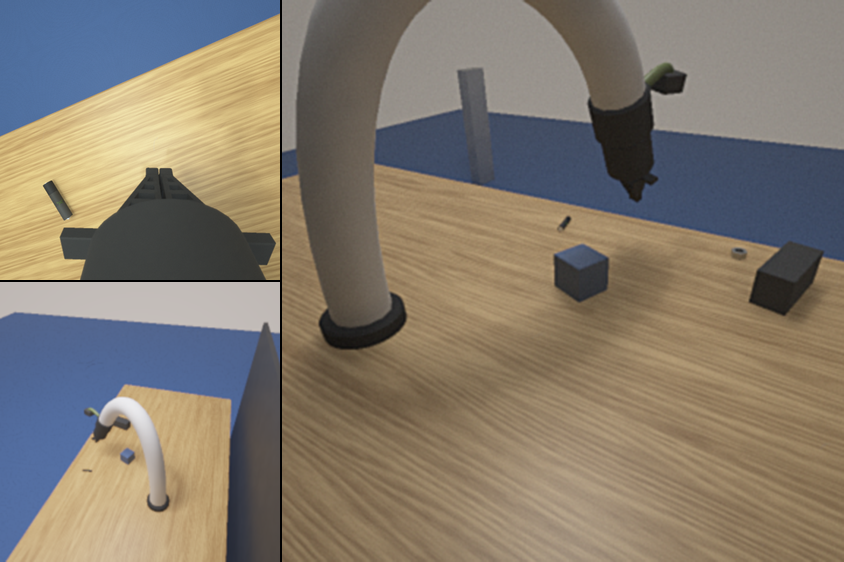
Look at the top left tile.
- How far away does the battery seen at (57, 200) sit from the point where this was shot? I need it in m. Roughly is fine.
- 0.22 m
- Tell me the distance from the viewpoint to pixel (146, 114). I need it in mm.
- 212 mm
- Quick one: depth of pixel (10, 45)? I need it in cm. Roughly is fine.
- 115 cm
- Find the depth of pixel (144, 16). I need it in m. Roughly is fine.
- 1.03 m
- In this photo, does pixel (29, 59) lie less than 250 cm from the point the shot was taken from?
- yep
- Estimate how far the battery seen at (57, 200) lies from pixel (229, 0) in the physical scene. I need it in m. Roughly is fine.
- 1.14 m
